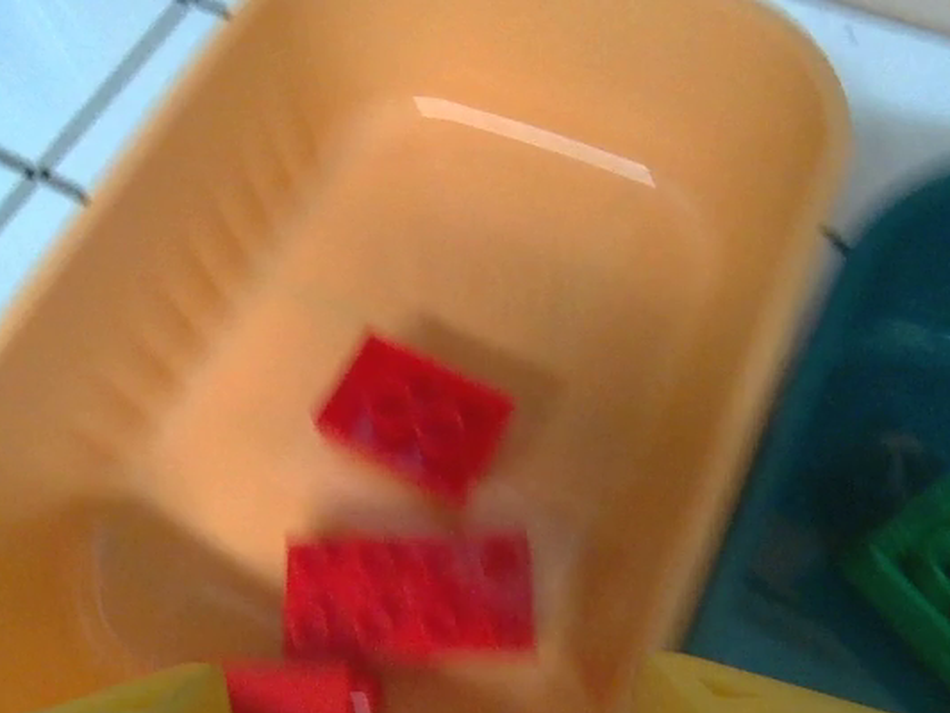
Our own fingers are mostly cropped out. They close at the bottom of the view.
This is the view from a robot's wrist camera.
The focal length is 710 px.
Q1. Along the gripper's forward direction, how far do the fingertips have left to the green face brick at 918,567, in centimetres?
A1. Looks like 7.1 cm.

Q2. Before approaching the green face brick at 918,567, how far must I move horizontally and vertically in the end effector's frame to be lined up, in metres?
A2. Move the gripper 0.122 m to the right and 0.033 m down.

